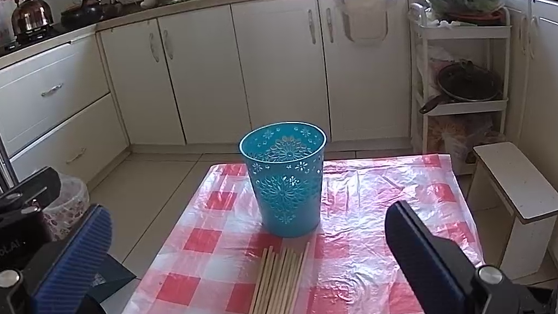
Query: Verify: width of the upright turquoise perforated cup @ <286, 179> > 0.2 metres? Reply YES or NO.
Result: NO
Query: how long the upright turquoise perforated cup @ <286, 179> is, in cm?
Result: About 19.8 centimetres, I think.
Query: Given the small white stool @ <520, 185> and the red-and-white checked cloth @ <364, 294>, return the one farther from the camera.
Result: The small white stool sits farther back.
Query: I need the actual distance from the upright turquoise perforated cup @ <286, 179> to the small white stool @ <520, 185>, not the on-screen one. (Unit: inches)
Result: I'd say 29.3 inches.
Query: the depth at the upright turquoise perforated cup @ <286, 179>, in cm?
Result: Approximately 47.5 centimetres.
